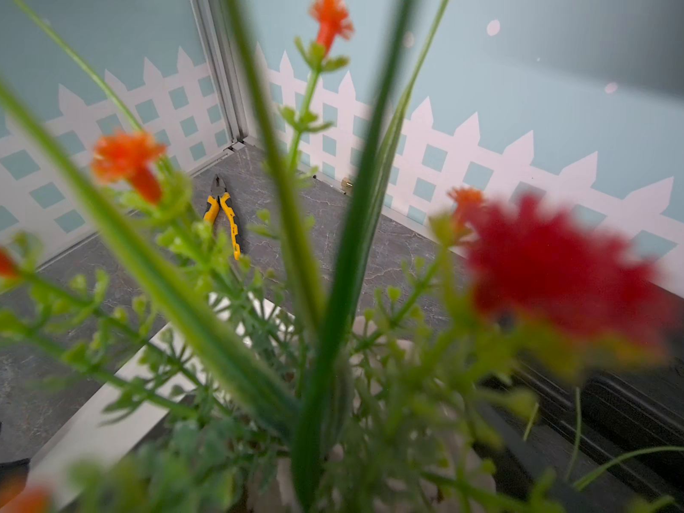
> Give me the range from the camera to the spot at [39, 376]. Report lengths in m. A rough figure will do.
The camera is 0.29m from the spot at [39, 376].
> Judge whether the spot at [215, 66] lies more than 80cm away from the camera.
no
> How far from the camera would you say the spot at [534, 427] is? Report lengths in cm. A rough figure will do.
Its depth is about 29cm.
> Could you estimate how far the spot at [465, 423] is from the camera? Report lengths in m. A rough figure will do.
The spot at [465, 423] sits about 0.08m away.
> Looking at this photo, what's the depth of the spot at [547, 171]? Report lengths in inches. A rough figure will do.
The spot at [547, 171] sits about 13in away.
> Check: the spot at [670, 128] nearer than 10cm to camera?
no
